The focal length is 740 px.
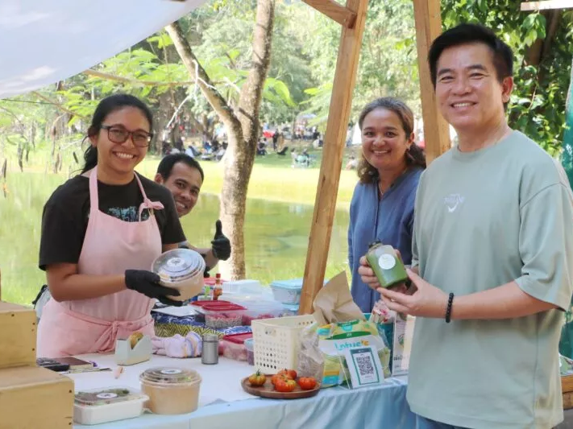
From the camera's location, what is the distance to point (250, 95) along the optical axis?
8.07 metres

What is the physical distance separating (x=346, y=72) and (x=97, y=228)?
1.34 metres

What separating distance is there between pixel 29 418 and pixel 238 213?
21.6 feet

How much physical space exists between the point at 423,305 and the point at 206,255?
5.50 feet

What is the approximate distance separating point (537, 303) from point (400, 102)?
1705 millimetres

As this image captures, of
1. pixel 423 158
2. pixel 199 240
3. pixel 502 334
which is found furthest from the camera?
pixel 199 240

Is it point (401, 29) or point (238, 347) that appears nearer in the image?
point (238, 347)

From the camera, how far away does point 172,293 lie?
7.77 feet

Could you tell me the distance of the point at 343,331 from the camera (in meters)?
2.43

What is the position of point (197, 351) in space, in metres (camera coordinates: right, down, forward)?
(-0.32, 0.50, 2.69)

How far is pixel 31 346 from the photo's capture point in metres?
1.77

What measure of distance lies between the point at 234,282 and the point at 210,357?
1954mm

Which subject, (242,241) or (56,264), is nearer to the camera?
(56,264)

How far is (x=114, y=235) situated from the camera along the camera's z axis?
2.56m

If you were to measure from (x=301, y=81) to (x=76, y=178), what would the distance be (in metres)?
13.9

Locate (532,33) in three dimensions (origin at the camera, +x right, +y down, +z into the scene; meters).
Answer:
(1.78, -1.31, 5.34)

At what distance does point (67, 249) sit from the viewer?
2.50 meters

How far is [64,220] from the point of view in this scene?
2491 mm

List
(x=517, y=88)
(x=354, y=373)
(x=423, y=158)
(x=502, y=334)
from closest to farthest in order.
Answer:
(x=502, y=334) < (x=354, y=373) < (x=423, y=158) < (x=517, y=88)

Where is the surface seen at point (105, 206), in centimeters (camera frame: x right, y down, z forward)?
(-63, -3, 258)

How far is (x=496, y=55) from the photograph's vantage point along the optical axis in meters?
1.87

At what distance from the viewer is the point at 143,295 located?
271cm
